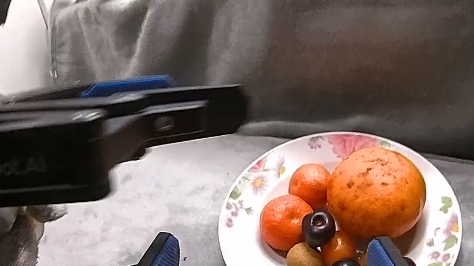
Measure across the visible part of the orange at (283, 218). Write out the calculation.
Actual span ≈ 4.0 cm
Opposite edges: (275, 248), (291, 195)
Span in the image = √((291 - 275)² + (248 - 195)²) = 55 px
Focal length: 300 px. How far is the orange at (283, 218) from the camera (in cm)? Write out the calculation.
Depth = focal length · actual span / span in the image = 300 · 4.0 / 55 = 21.8 cm
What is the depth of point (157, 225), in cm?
26.4
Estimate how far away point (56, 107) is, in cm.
6.6
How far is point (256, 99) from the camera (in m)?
0.324
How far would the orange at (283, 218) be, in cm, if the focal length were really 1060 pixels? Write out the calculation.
Depth = focal length · actual span / span in the image = 1060 · 4.0 / 55 = 77.1 cm
